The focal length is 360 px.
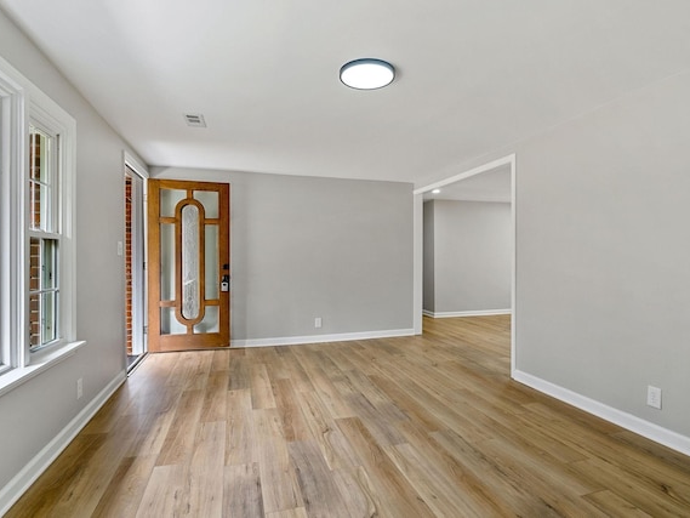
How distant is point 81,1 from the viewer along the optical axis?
1.65m

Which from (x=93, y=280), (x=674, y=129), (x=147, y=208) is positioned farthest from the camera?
(x=147, y=208)

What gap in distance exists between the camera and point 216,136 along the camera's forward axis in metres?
3.46

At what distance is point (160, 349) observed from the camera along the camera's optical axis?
4540 mm

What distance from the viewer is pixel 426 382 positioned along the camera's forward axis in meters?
3.49

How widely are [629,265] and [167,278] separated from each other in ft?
15.6

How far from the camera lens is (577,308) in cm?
294

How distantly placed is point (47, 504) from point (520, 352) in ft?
11.8

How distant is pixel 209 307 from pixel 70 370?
2.39 metres

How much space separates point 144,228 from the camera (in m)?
4.55

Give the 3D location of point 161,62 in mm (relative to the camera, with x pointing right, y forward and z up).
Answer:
(-1077, 2154, 1157)

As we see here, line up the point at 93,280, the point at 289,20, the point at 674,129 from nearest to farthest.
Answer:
the point at 289,20 < the point at 674,129 < the point at 93,280

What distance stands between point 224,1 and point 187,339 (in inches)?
157

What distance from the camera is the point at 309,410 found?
2.87 m

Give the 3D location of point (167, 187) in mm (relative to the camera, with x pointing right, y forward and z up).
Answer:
(-2192, 4531, 886)

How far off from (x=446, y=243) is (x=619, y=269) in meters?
4.69

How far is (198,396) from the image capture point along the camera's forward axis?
3.17m

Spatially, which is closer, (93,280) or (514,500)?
(514,500)

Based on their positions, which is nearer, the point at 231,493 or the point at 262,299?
the point at 231,493

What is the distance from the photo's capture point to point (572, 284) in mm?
2984

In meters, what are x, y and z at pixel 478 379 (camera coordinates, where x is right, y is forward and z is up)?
(1.33, 3.58, -1.19)

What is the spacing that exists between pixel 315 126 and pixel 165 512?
9.31 ft

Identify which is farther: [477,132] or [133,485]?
[477,132]
